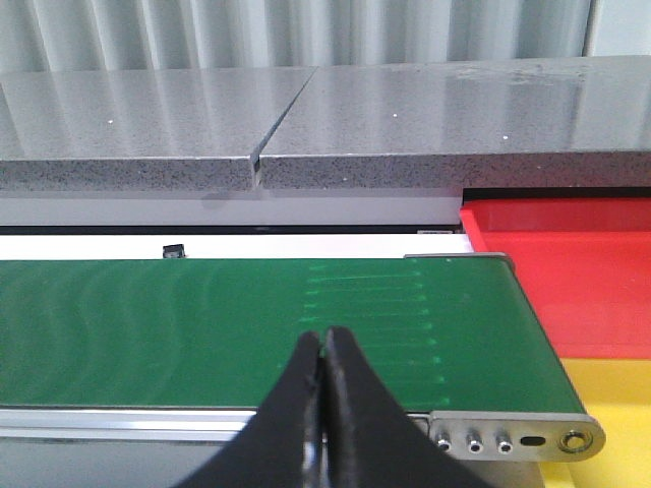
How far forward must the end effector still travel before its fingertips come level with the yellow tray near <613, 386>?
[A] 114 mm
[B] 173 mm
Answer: B
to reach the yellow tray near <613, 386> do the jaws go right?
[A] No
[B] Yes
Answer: B
